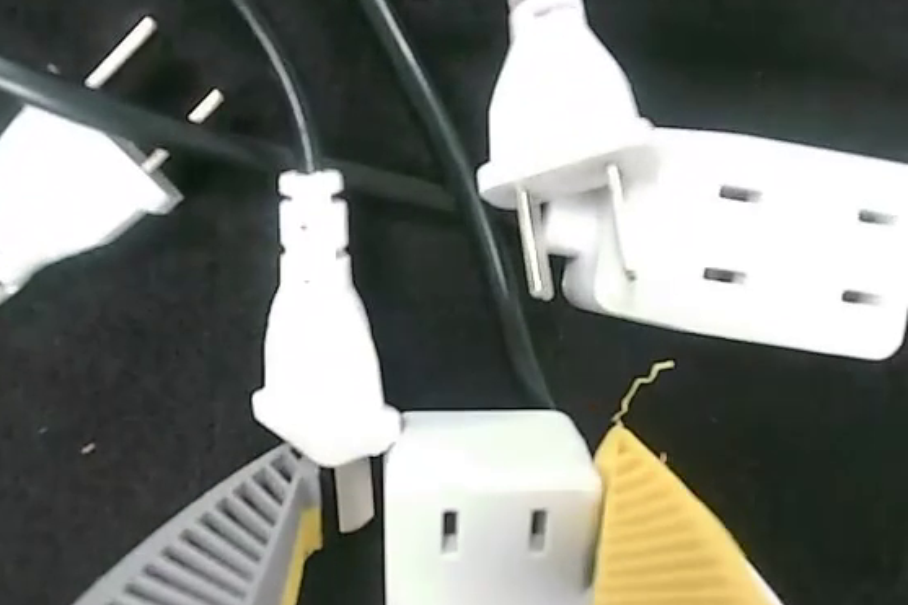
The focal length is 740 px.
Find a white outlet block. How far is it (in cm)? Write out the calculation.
Location: (757, 240)
Opposite edges: (716, 336), (746, 136)
Apparent span = √((746 - 716)² + (336 - 136)²) = 202 px
Real span ≈ 2.9 cm
Distance = focal length · real span / apparent span = 740 · 2.9 / 202 = 10.6 cm
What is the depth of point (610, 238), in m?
0.109
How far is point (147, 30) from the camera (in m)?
0.108
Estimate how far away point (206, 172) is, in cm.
11.4
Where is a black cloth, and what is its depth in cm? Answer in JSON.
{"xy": [127, 353], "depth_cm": 11.6}
